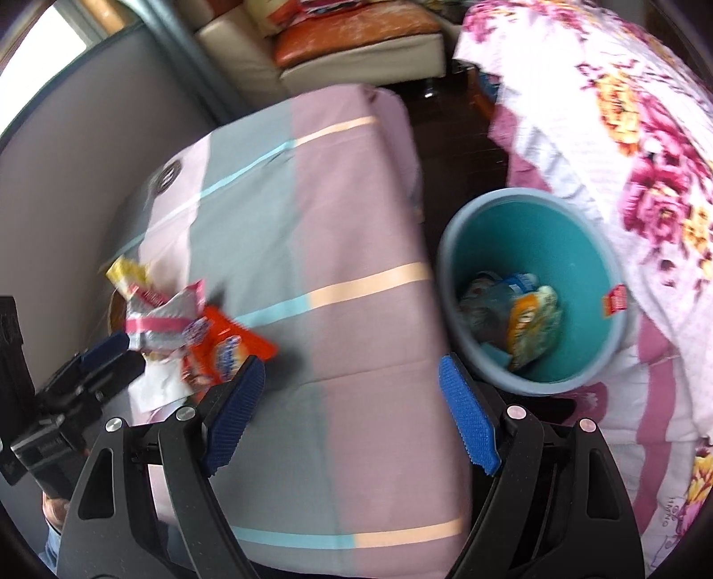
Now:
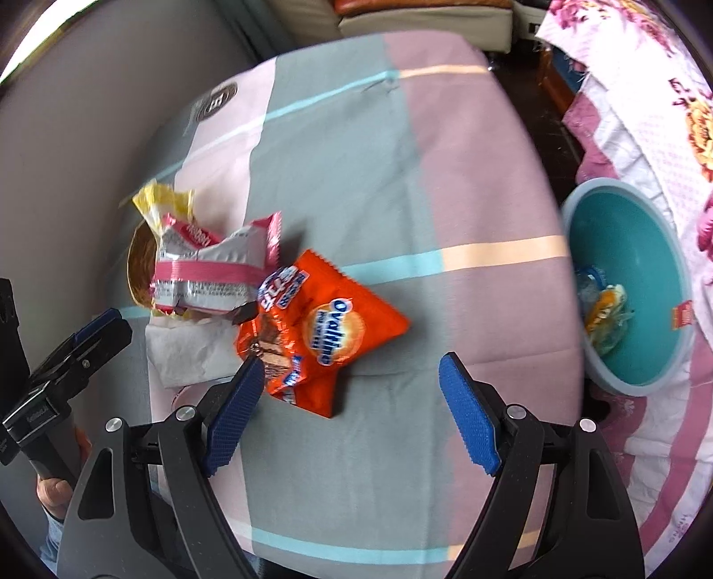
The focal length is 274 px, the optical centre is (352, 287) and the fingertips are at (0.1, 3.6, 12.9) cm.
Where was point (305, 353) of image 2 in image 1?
[213, 374]
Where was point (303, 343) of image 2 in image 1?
[211, 368]
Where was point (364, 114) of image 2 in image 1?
[266, 186]
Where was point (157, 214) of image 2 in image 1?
[125, 282]
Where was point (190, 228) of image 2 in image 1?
[148, 293]
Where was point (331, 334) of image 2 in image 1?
[227, 361]
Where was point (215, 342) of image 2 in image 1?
[172, 375]
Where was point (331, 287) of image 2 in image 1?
[226, 329]
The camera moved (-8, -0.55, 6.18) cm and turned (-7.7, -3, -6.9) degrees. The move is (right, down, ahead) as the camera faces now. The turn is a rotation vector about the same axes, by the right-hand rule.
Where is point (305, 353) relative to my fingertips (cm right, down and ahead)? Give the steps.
Match in image 1: (213, 374)
Lens distortion: too large to triangulate
Depth ≈ 13.8 cm
Right of the camera = (x - centre x) × depth / focal length = (305 - 352) × 13.8 / 274 = -2.4 cm
Down from the camera = (y - centre y) × depth / focal length = (353 - 287) × 13.8 / 274 = 3.3 cm
Offset = (right, down, depth) - fingertips = (-2.4, 3.3, 13.8) - (0.1, 3.6, 12.9) = (-2.5, -0.3, 0.9) cm
Between the fingers? maybe
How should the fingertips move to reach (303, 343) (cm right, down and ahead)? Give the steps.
Match in image 1: (211, 368)
Lens distortion: too large to triangulate
Depth ≈ 13.8 cm
Right of the camera = (x - centre x) × depth / focal length = (303 - 352) × 13.8 / 274 = -2.5 cm
Down from the camera = (y - centre y) × depth / focal length = (343 - 287) × 13.8 / 274 = 2.8 cm
Offset = (right, down, depth) - fingertips = (-2.5, 2.8, 13.8) - (0.1, 3.6, 12.9) = (-2.6, -0.8, 0.9) cm
Between the fingers? maybe
